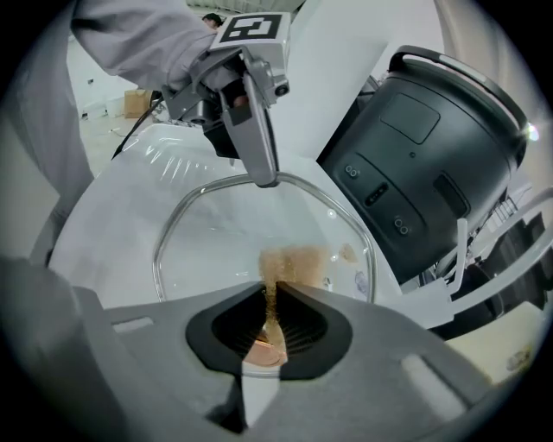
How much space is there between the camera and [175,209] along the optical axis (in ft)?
0.580

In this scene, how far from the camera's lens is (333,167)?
46.0 centimetres

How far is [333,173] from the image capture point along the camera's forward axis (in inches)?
18.26

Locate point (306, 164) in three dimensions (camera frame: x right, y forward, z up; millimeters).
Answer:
(98, 378, 161)

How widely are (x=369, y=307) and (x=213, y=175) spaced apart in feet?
0.958

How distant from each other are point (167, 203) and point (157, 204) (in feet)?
0.053

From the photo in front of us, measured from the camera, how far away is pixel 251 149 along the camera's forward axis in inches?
4.15

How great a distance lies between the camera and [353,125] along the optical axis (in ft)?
1.234

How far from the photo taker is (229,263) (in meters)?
0.190

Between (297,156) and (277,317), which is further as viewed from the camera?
(297,156)

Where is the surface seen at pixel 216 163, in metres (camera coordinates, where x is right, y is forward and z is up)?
(-0.128, 0.264, 0.119)

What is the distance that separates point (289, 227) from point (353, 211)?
155 mm

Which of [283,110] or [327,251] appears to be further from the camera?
[283,110]

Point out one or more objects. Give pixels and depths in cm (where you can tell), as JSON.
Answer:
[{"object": "lid", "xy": [215, 251], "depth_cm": 18.7}, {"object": "large black appliance", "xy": [433, 163]}]

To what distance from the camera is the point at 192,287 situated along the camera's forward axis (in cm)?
14.7

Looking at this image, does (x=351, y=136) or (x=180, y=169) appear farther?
(x=351, y=136)

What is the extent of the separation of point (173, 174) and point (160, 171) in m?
0.027

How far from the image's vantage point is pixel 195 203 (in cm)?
19.7
